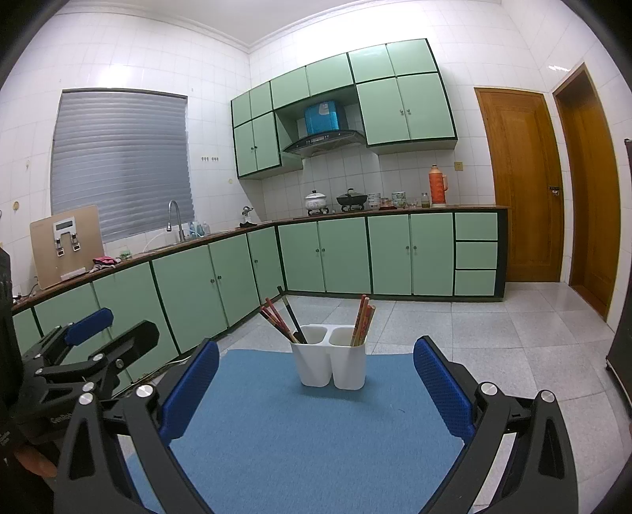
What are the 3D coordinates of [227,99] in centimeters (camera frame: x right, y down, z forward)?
(-107.3, -206.1, 228.3)

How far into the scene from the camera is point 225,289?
180.2 cm

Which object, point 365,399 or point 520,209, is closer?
point 365,399

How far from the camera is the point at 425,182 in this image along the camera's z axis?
2105mm

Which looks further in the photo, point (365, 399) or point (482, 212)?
point (482, 212)

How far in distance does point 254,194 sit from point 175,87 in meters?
1.664

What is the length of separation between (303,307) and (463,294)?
140.8 centimetres

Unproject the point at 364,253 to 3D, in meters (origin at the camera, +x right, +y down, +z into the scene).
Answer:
(0.415, -0.135, 2.055)

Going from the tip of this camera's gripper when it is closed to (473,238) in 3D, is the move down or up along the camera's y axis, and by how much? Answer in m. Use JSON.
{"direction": "up", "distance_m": 0.271}

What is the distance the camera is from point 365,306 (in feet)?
1.203

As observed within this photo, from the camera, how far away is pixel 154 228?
172.3 cm

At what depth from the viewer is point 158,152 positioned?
1672 millimetres

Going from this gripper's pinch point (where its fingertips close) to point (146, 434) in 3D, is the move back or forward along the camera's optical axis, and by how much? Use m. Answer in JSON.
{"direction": "back", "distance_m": 0.082}

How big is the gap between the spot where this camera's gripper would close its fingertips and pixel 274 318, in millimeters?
303

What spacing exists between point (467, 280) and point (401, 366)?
157.5 centimetres

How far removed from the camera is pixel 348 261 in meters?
2.144

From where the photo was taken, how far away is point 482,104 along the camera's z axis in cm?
155.4

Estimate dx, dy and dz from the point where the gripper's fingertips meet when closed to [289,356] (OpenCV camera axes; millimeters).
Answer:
(-70, 193, 476)

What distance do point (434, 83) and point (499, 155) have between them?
944mm

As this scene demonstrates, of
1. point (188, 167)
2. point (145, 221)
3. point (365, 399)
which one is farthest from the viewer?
point (188, 167)

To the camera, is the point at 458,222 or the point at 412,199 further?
the point at 412,199

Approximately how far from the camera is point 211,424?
376mm

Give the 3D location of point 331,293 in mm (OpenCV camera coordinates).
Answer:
(150, 235, 2325)

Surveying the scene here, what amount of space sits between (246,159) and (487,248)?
253.4cm

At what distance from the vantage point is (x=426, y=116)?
153.7 cm

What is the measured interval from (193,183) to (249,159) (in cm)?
70.2

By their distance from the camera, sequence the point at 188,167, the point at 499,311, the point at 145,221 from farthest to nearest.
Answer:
the point at 188,167 → the point at 145,221 → the point at 499,311
